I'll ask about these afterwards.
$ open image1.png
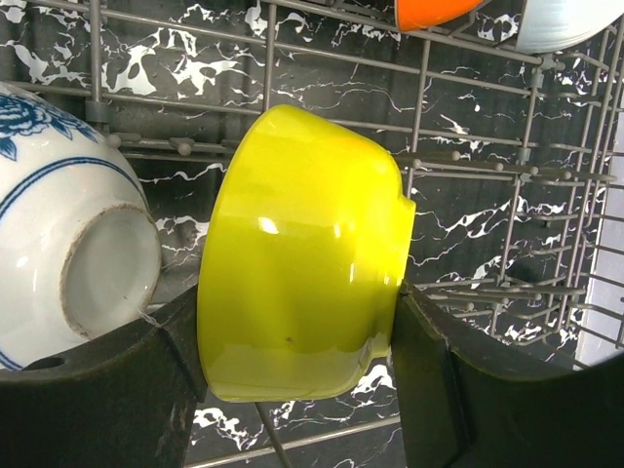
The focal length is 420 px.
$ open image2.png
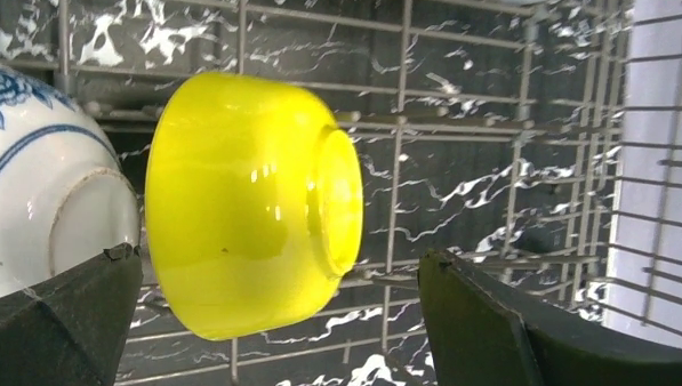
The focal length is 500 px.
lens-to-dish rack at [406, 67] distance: 14.4in.
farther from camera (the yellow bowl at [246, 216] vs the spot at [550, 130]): The spot at [550, 130].
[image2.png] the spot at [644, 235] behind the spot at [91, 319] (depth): 15.7in.
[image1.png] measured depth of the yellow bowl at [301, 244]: 4.4in.
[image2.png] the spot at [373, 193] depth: 14.6in.
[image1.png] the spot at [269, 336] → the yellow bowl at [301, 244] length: 1.1in.
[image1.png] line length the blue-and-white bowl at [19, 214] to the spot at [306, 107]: 8.2in.
